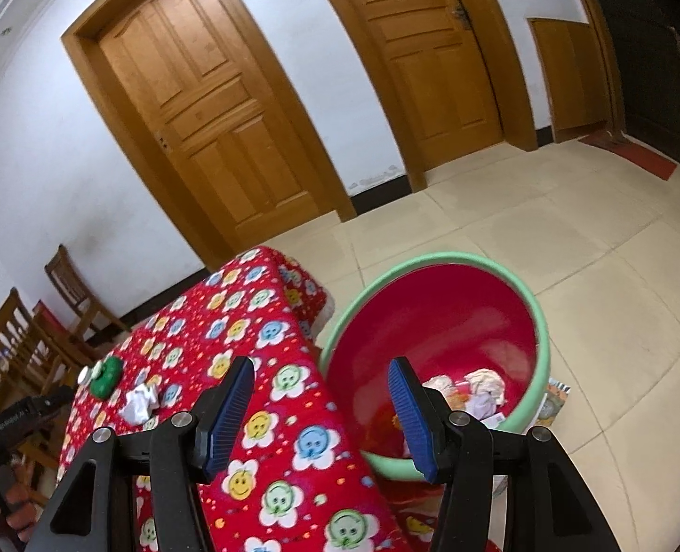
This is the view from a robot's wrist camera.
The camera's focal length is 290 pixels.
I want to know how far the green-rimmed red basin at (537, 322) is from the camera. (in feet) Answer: 0.7
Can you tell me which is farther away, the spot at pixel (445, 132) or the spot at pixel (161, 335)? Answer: spot at pixel (445, 132)
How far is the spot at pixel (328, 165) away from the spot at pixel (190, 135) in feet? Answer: 2.8
